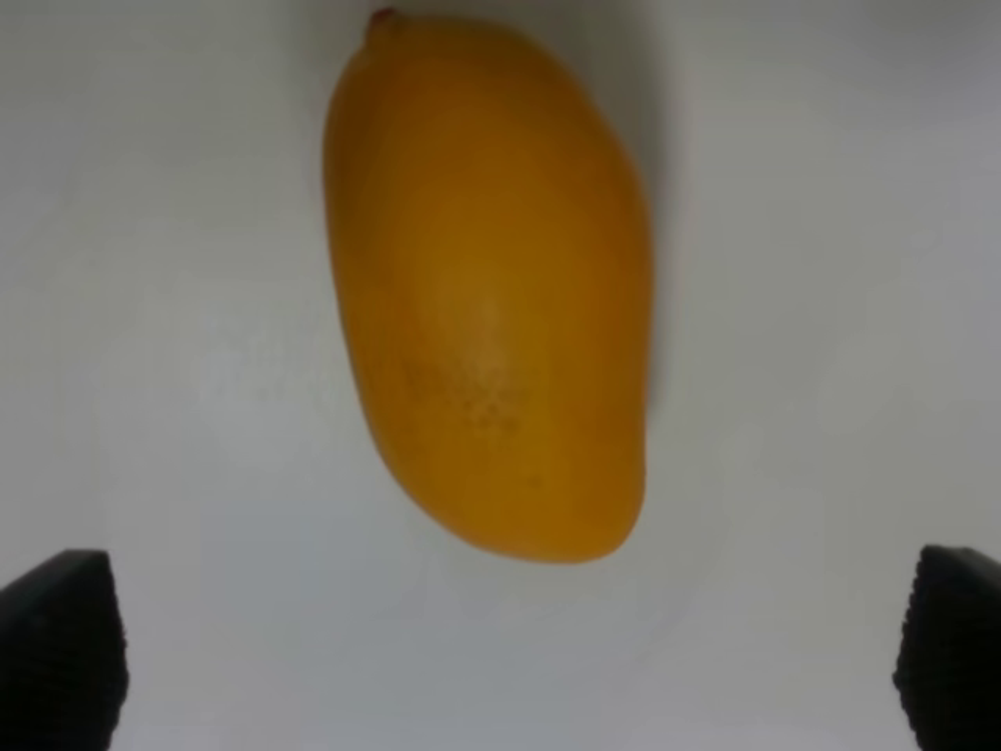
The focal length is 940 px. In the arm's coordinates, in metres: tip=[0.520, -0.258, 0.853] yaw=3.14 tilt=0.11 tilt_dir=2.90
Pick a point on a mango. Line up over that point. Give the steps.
Mango: at (488, 282)
Spot straight below the gripper: (486, 413)
Error right in the picture: about 0.001 m
Error up in the picture: about 0.025 m
Picture right, in the arm's axes = (cos(yaw), sin(yaw)) = (cos(3.14), sin(3.14)) = (-1.000, 0.002)
Picture up, in the arm's axes = (-sin(yaw), cos(yaw)) = (-0.002, -1.000)
Move = error right * picture right + error up * picture up = 0.001 * (-1.000, 0.002) + 0.025 * (-0.002, -1.000) = (-0.001, -0.025) m
Target = tip + move = (0.520, -0.258) + (-0.001, -0.025) = (0.519, -0.283) m
Distance to move = sqrt((-0.001)^2 + (-0.025)^2) = 0.025 m
Lined up already (within 0.02 m)? 0.025 >= 0.02, so no
